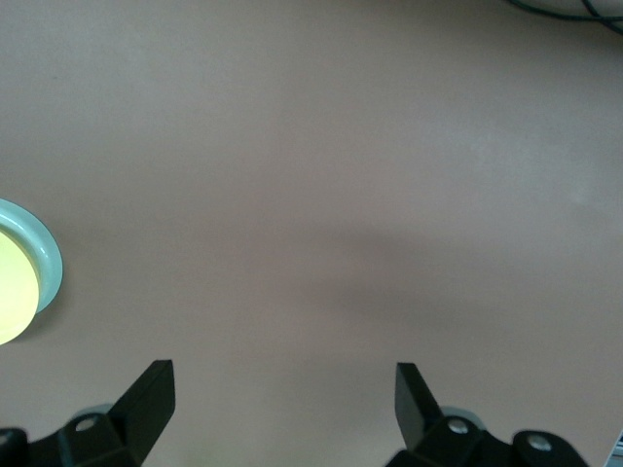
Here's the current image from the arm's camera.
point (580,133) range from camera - 55.8 cm
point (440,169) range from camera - 54.9 cm
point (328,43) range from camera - 49.3 cm
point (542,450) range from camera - 9.2 cm
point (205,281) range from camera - 55.2 cm
